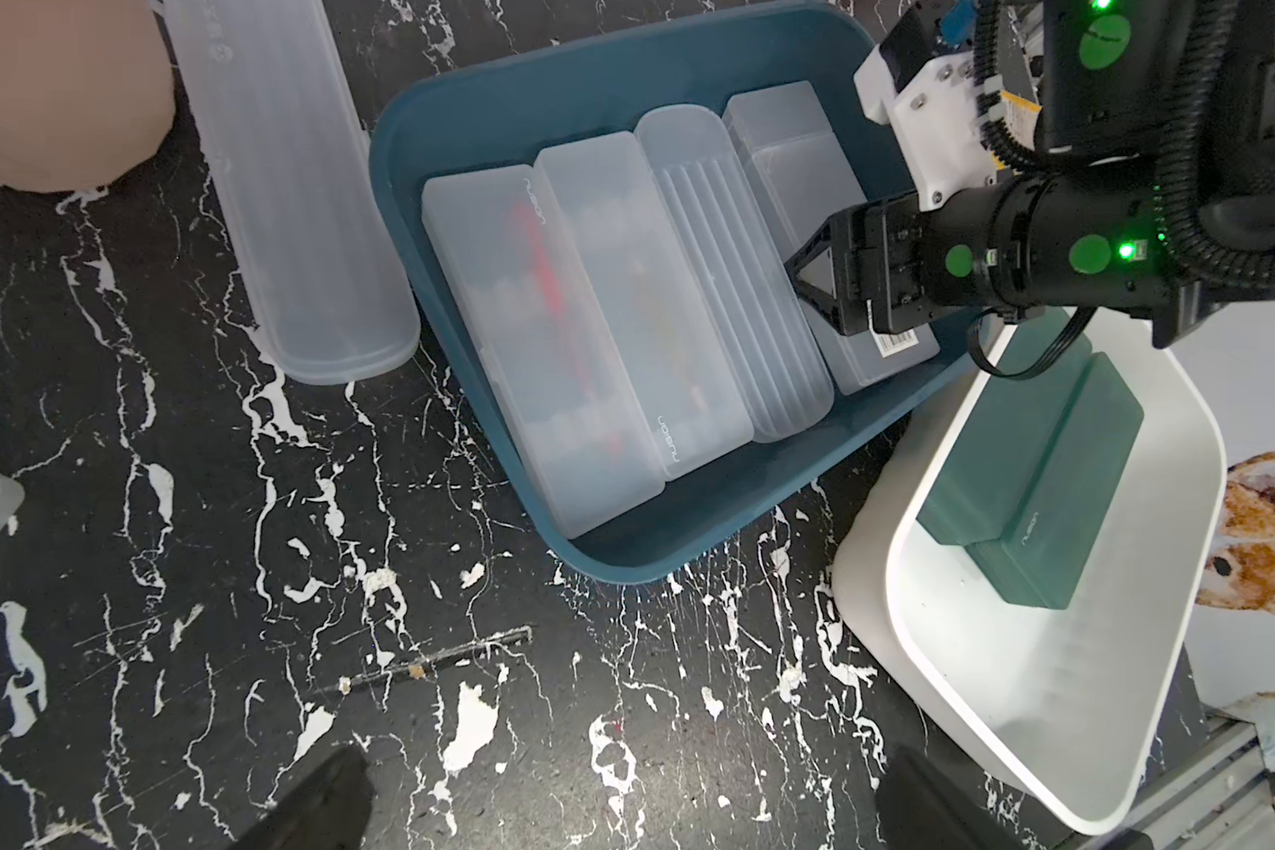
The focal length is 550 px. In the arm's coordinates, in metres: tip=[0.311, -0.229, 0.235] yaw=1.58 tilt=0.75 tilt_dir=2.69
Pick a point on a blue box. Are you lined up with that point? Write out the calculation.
Blue box: at (480, 116)
Where the gripper would land if lowered vertically: (474, 642)
Error right in the picture ≈ -0.015 m
Error up in the picture ≈ 0.249 m
Picture right, in the arm's axes = (cos(yaw), sin(yaw)) = (cos(1.58), sin(1.58)) = (-0.009, 1.000)
Picture up, in the arm's axes = (-sin(yaw), cos(yaw)) = (-1.000, -0.009)
Move = error right · picture right + error up · picture up = -0.015 · (-0.009, 1.000) + 0.249 · (-1.000, -0.009) = (-0.249, -0.017) m
Goal = tip + move = (0.311, -0.229) + (-0.249, -0.017) = (0.062, -0.246) m
Length of the move = √((-0.249)² + (-0.017)²) = 0.250 m
Lined up (within 0.02 m)? 0.250 ≥ 0.02, so no
